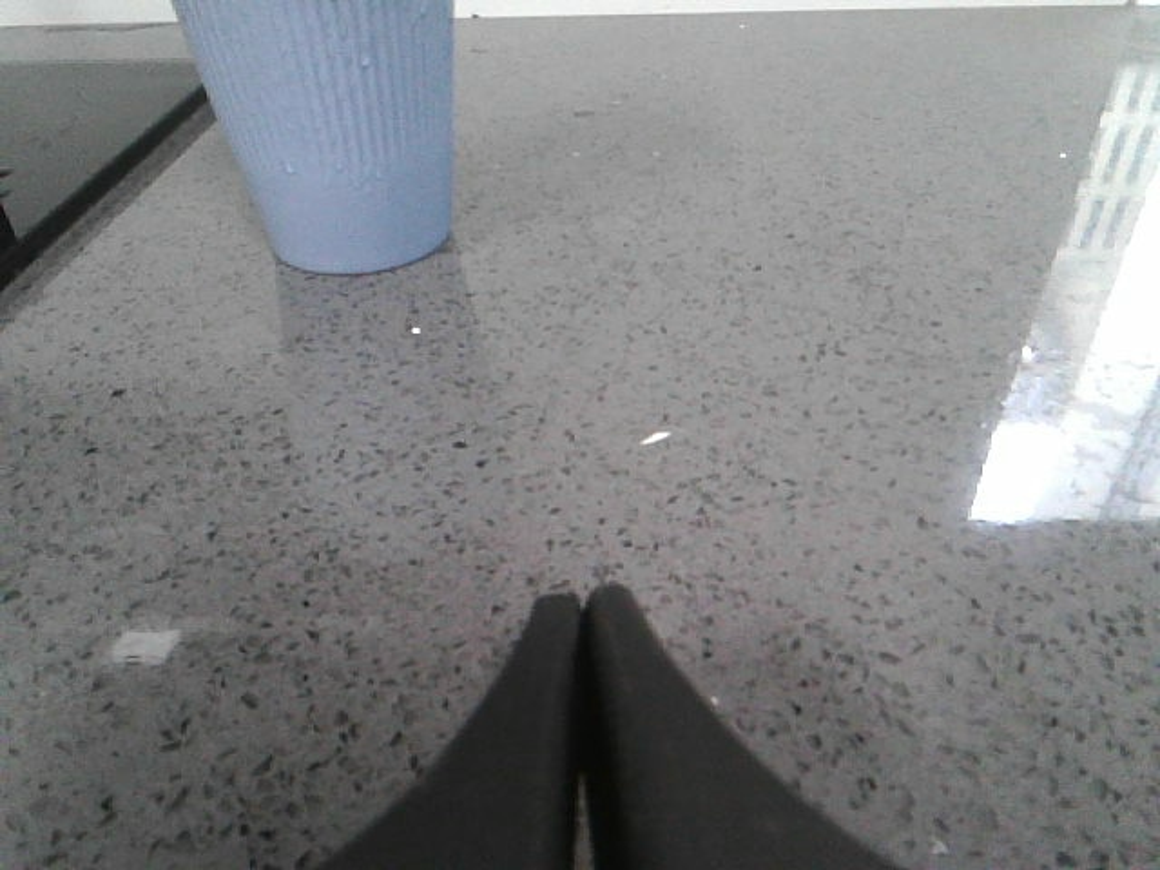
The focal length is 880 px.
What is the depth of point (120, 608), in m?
0.166
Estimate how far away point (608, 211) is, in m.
0.301
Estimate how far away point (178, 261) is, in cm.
27.6
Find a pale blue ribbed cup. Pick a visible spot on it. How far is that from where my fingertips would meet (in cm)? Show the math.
Where the fingertips would meet: pixel (592, 657), depth: about 11.7 cm
Pale blue ribbed cup: pixel (328, 91), depth: about 22.5 cm
Forward = object depth - fingertip depth = 22.5 - 11.7 = 10.8 cm
Right of the fingertips: about -6.6 cm
Down from the fingertips: about -11.4 cm
Total distance = sqrt(forward^2 + right^2 + down^2) = sqrt(10.8^2 + (-6.6)^2 + (-11.4)^2) = 17.0 cm
